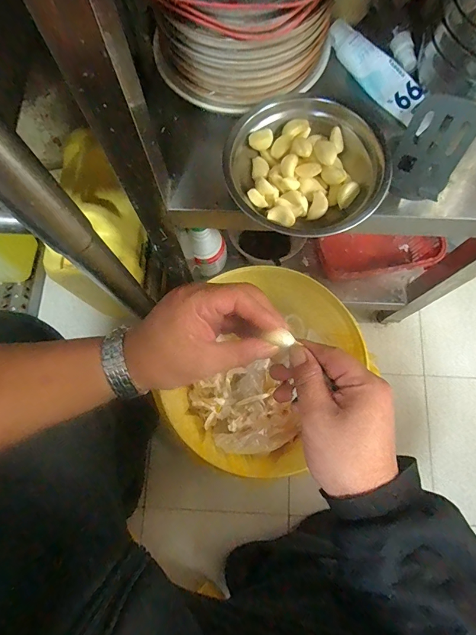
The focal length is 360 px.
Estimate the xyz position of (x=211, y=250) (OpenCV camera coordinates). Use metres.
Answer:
(-0.046, -0.113, 0.609)

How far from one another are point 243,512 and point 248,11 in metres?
0.795

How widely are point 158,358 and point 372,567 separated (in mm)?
204

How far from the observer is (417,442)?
76.8 centimetres

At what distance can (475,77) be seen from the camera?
376 millimetres

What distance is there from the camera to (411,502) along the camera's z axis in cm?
23.9

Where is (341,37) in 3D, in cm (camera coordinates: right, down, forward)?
(12.0, -32.6, 41.8)

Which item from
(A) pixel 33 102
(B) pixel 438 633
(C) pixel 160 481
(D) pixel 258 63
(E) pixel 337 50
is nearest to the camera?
(B) pixel 438 633

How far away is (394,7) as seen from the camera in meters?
0.466

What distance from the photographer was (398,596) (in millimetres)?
225

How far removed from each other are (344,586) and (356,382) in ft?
0.457

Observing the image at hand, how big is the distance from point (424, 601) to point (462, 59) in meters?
0.483

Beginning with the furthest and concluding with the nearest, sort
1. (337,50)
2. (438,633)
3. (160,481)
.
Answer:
(160,481) > (337,50) > (438,633)

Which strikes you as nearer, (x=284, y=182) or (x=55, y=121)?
(x=284, y=182)

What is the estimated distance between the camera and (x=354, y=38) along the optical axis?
0.421m

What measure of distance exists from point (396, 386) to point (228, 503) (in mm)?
443

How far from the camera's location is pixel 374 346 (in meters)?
0.831

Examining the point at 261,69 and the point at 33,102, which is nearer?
the point at 261,69

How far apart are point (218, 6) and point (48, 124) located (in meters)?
0.463

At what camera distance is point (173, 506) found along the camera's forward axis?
77.3cm

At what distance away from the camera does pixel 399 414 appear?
78.4 cm

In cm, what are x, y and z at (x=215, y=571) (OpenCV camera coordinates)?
(-4.4, 50.1, 71.0)
